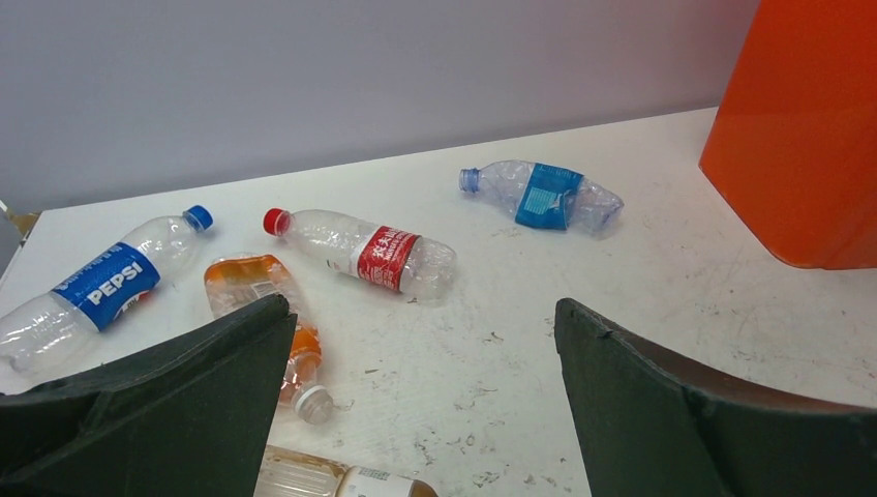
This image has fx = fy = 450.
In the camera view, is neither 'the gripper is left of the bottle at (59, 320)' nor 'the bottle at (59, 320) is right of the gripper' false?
no
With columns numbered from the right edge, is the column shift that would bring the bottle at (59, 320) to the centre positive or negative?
negative
